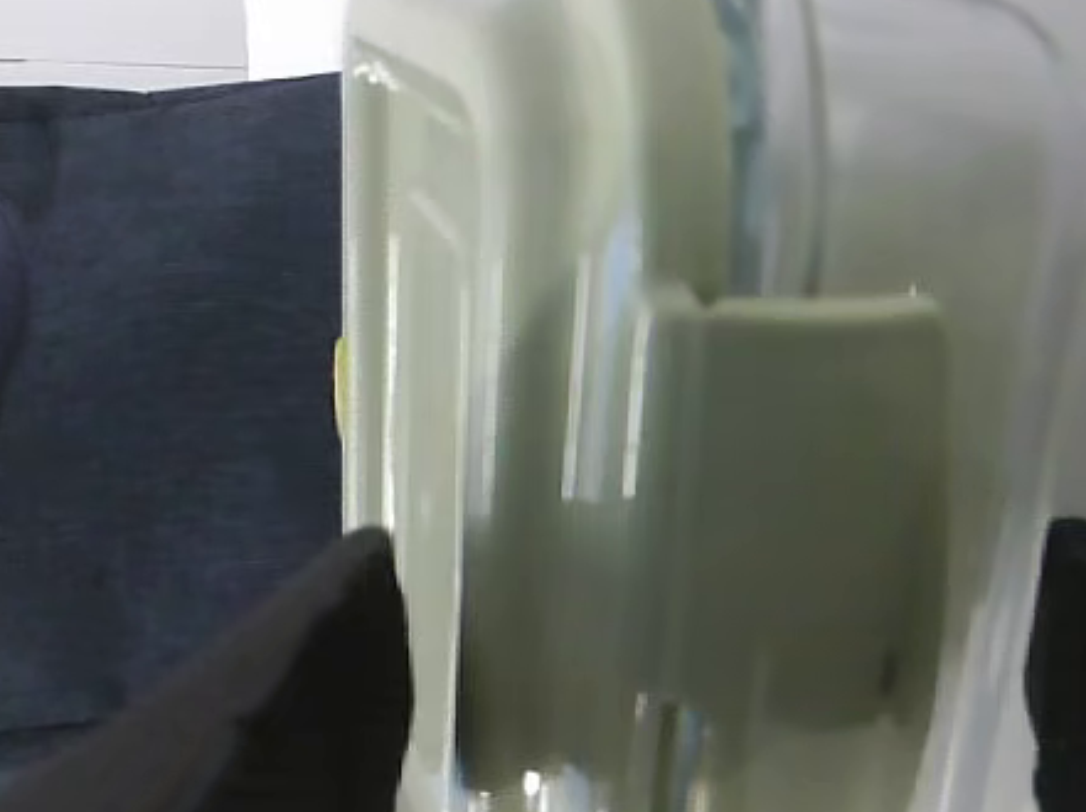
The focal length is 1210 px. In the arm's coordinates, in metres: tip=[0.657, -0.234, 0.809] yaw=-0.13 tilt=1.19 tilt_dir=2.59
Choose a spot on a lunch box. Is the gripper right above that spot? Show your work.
Lunch box: pixel (666, 424)
Where the gripper would land: (994, 570)
Offset right in the image ~ 0.027 m (measured in the arm's xy plane; from this camera angle, the point appears left of the landing spot)
Offset up in the image ~ 0.022 m
Image right, in the arm's axes = (cos(yaw), sin(yaw)) = (cos(-0.13), sin(-0.13)) = (0.992, -0.130)
Image up, in the arm's axes = (-sin(yaw), cos(yaw)) = (0.130, 0.992)
Move = offset right * image right + offset up * image up = 0.027 * (0.992, -0.130) + 0.022 * (0.130, 0.992) = (0.030, 0.018) m
Target = tip + move = (0.657, -0.234) + (0.030, 0.018) = (0.687, -0.216) m
Length of the move = sqrt(0.030**2 + 0.018**2) = 0.035 m
Lined up (within 0.02 m)? 0.035 >= 0.02, so no
